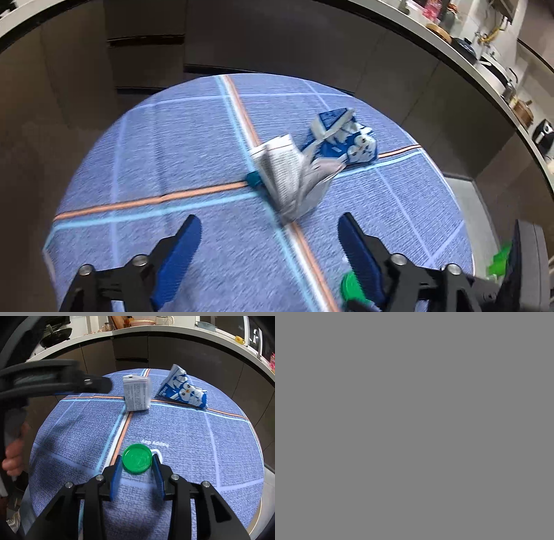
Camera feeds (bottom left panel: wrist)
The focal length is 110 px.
### What's the minimum gripper opening that fits around the white carton at (137, 393), in cm? Number only.
4.5

### Which is farther from the spot the photo was taken from, the green lid at (137, 460) or the white carton at (137, 393)?
white carton

